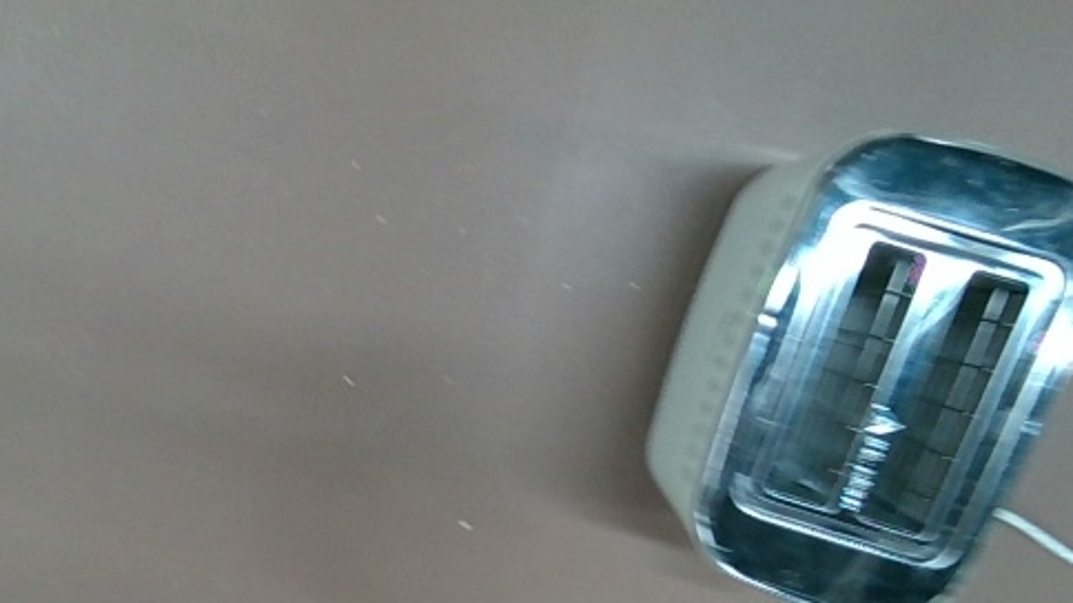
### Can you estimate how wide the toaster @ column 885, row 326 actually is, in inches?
8 in

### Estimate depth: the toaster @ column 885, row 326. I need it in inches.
17 in

